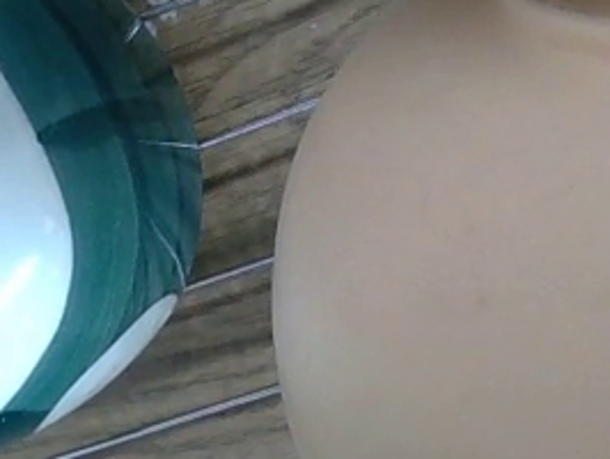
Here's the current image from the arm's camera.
Q1. Pixel (51, 313) and pixel (313, 53): which is further from the camera?
A1. Pixel (313, 53)

Q2. How far from the camera would you say pixel (241, 389) is, in cm? Round it.
A2. 24 cm

Q3. closest to cam between pixel (230, 313) and pixel (111, 329)?
A3. Pixel (111, 329)

Q4. For this image, determine the depth of pixel (60, 230). (in cm) Round it.
A4. 16 cm

